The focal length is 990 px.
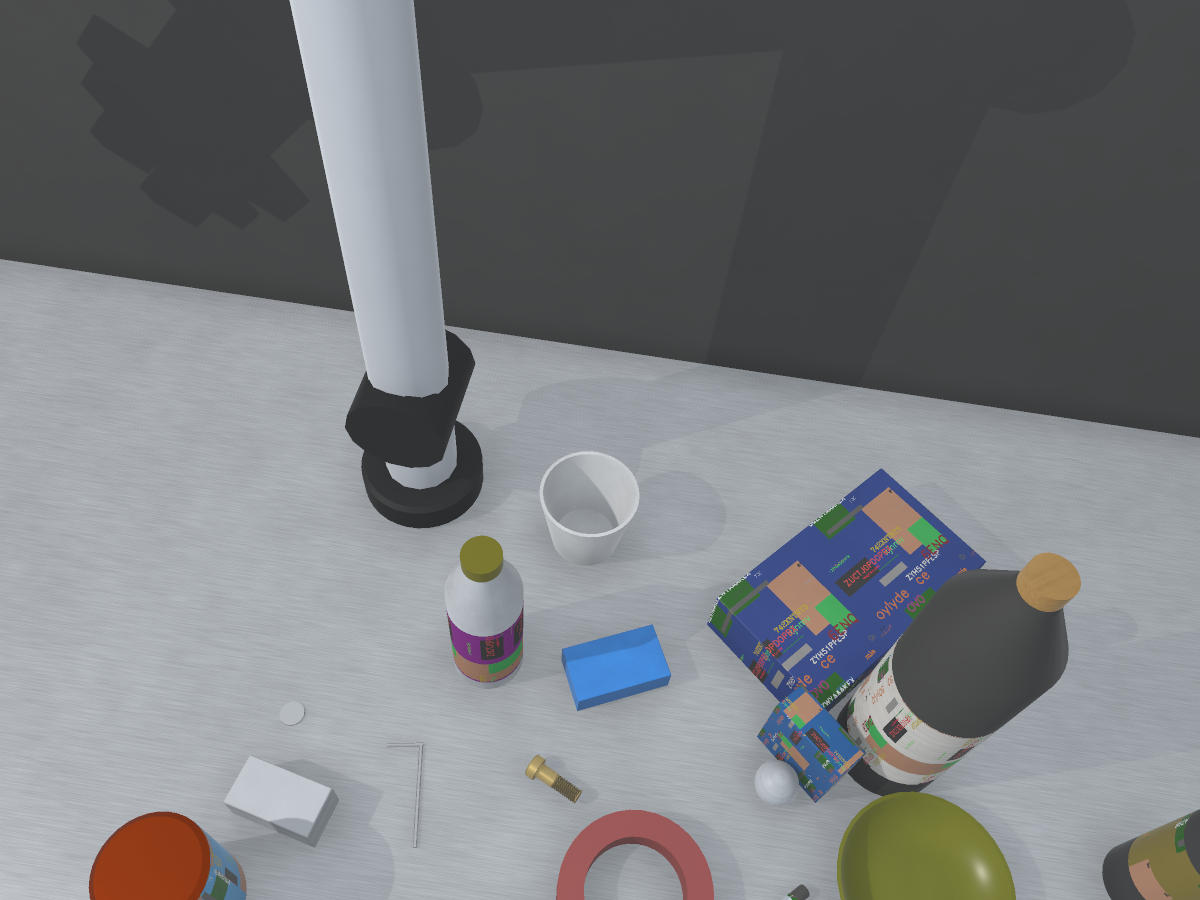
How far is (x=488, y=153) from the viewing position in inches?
33.15

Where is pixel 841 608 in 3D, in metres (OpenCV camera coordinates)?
(0.201, 0.132, 0.824)

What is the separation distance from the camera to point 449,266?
0.96 meters

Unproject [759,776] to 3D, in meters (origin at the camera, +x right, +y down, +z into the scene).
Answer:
(0.125, 0.255, 0.774)

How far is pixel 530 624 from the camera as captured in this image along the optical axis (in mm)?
858

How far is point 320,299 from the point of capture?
1.03 meters

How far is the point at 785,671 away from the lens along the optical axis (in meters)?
0.79

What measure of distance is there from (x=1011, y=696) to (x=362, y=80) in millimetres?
520

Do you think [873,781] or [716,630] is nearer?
[873,781]

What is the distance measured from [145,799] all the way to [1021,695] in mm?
636

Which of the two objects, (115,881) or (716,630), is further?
(716,630)

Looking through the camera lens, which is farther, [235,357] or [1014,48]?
[235,357]

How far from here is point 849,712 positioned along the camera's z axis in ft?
2.58

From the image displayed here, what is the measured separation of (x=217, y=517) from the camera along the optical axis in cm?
89.6

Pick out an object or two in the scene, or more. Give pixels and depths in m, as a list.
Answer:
- cup (588,505): 0.918 m
- coin (292,713): 0.800 m

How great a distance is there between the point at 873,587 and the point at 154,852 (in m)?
0.57

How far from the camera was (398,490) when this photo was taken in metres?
0.88

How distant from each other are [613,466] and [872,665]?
272mm
